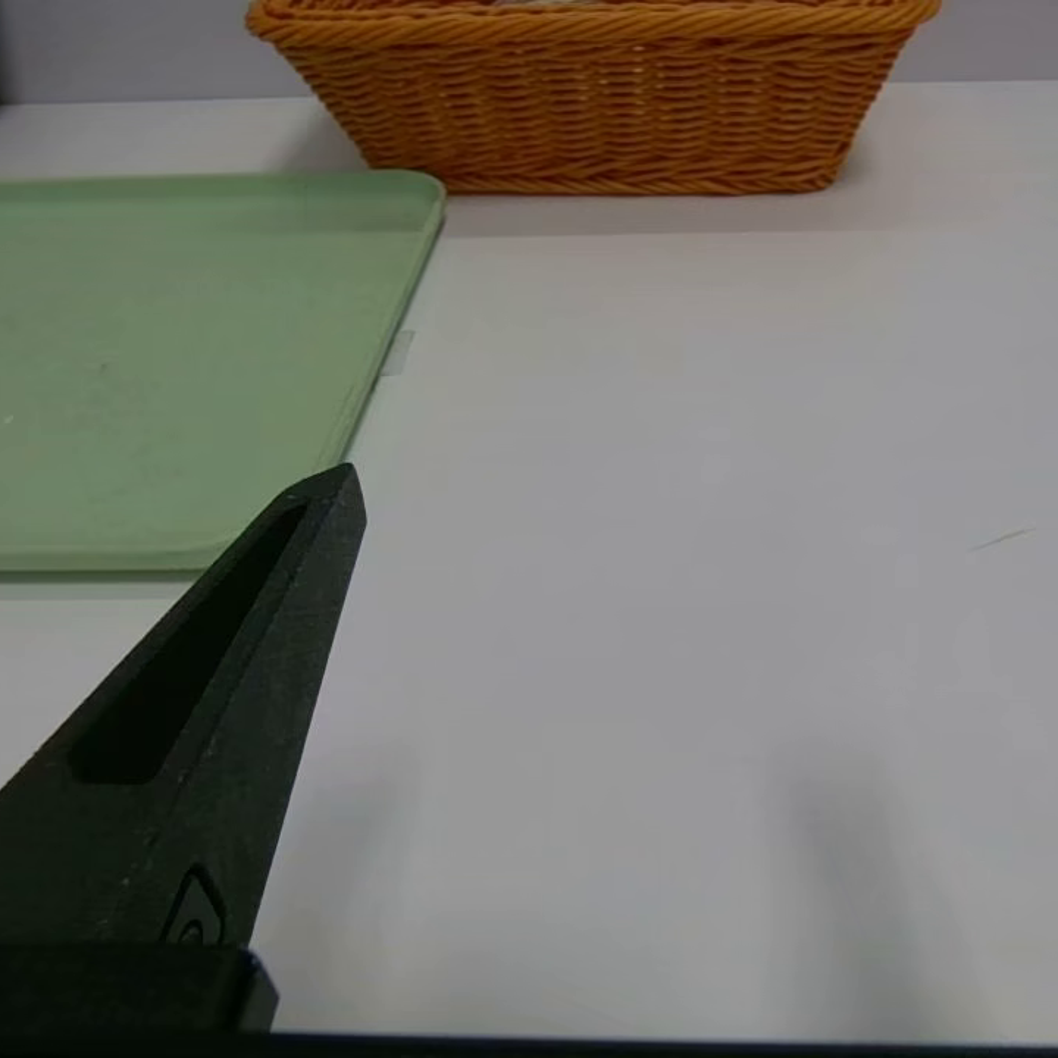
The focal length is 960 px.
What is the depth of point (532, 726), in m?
0.229
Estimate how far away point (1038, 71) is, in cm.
57.4
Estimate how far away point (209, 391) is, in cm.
34.1
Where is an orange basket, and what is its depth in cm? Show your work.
Location: (548, 97)
Edge pixels: (319, 96), (873, 96)
Apparent span = 873 - 319 = 554 px
True span ~ 24.3 cm
Distance from the camera = focal length * true span / apparent span = 960 * 24.3 / 554 = 42.1 cm
